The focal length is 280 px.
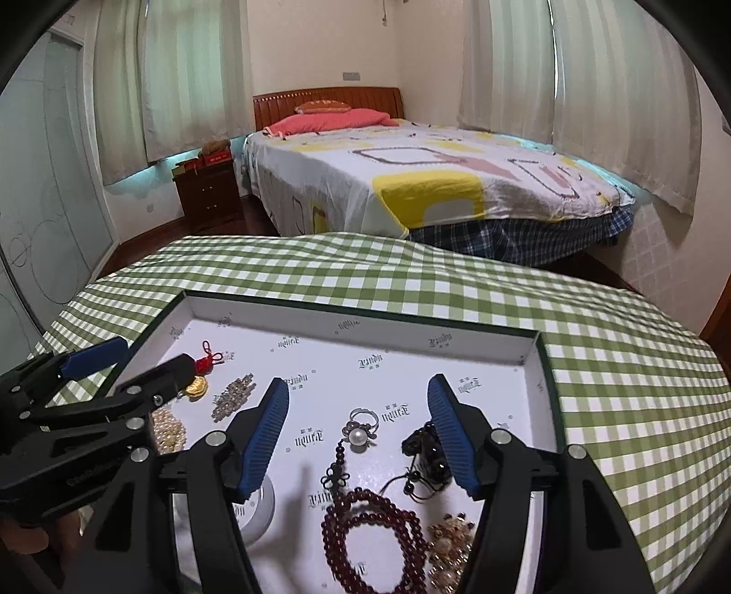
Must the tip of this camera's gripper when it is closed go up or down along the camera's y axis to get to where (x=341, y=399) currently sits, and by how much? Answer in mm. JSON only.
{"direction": "down", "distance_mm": 23}

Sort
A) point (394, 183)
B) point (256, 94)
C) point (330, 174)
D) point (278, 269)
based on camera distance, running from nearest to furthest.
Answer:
point (278, 269), point (394, 183), point (330, 174), point (256, 94)

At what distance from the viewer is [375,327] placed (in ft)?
0.704

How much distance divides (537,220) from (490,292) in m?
0.456

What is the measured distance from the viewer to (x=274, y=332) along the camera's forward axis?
243 millimetres

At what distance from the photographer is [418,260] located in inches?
14.01

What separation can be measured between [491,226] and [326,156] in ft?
1.236

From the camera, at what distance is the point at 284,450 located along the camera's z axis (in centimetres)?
16.2

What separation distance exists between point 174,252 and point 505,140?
1584 millimetres

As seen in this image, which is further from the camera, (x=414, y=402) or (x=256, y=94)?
(x=256, y=94)

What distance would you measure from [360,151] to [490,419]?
0.630 m

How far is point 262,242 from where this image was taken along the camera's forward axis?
387mm

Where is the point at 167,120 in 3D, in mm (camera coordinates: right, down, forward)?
(-1419, -1456, 1360)

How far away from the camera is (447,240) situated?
18.18 inches

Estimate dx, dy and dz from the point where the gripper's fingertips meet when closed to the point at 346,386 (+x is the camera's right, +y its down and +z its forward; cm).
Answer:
(-0.8, 1.6, 6.9)

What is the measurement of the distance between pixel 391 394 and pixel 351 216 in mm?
321

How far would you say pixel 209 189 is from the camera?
166.6cm

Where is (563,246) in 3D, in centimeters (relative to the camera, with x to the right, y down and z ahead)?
(64.2, -21.0, 67.6)

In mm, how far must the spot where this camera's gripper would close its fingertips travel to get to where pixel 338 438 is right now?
59

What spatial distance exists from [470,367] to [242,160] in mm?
2322

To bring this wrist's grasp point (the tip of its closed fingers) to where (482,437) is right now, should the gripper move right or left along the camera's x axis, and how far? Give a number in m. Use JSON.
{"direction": "right", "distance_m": 0.038}

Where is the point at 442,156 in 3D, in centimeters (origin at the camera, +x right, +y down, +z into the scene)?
(20.5, -37.6, 57.1)

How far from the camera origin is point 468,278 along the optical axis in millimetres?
279

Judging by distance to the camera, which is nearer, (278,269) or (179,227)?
(278,269)

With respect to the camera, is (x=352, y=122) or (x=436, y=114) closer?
(x=352, y=122)

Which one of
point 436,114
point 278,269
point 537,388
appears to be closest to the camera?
point 537,388

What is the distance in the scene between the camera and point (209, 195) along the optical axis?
1695 mm
